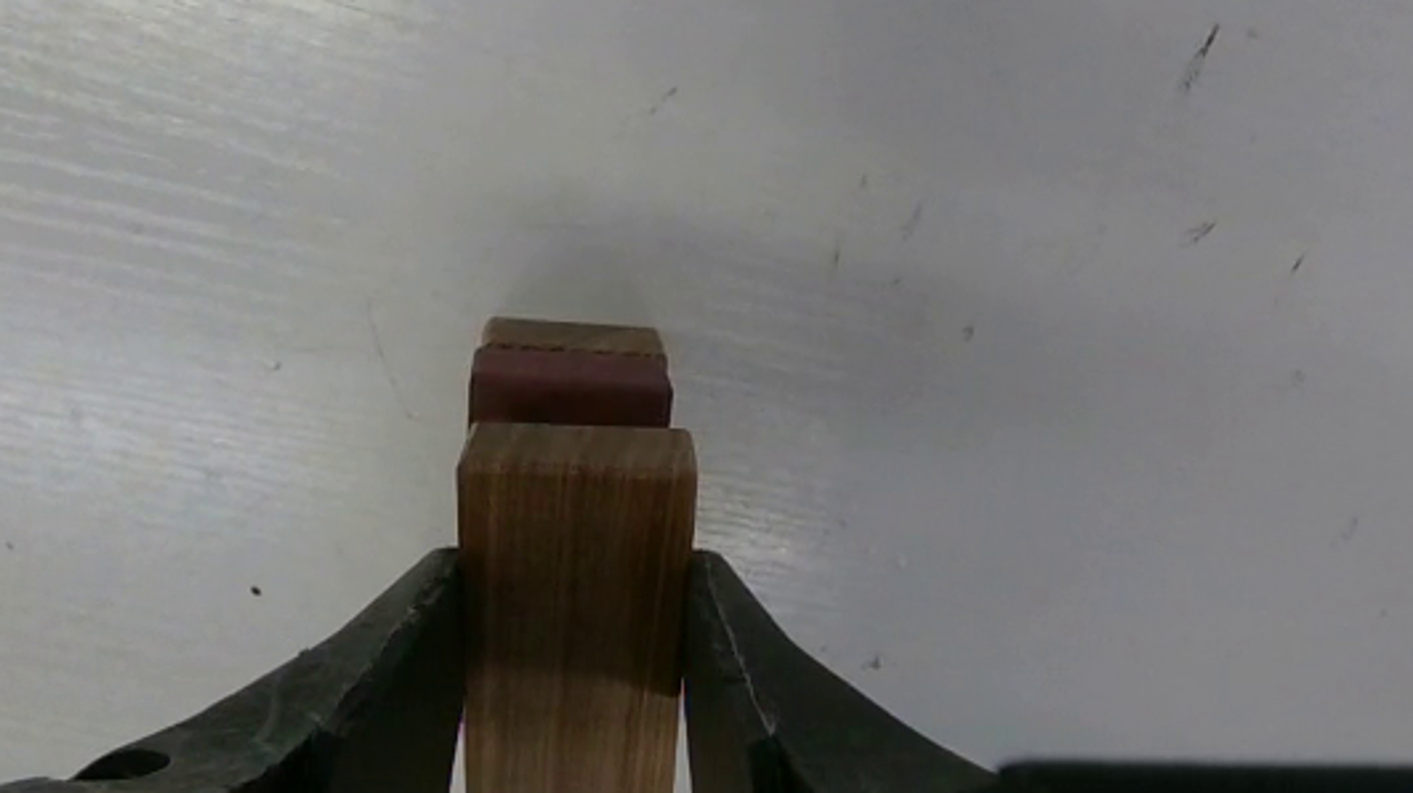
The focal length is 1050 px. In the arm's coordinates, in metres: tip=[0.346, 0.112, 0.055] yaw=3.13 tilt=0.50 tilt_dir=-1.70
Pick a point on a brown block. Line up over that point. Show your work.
Brown block: at (576, 514)
Spot straight below the gripper: (573, 576)
Error right in the image ~ 0.001 m
Error up in the image ~ 0.014 m
Image right, in the arm's axes = (cos(yaw), sin(yaw)) = (cos(3.13), sin(3.13)) = (-1.000, 0.012)
Image up, in the arm's axes = (-sin(yaw), cos(yaw)) = (-0.012, -1.000)
Move = error right * image right + error up * image up = 0.001 * (-1.000, 0.012) + 0.014 * (-0.012, -1.000) = (-0.001, -0.014) m
Target = tip + move = (0.346, 0.112) + (-0.001, -0.014) = (0.345, 0.098) m
Distance to move = sqrt((-0.001)**2 + (-0.014)**2) = 0.014 m
Already lined up (within 0.02 m)? 0.014 < 0.02, so yes
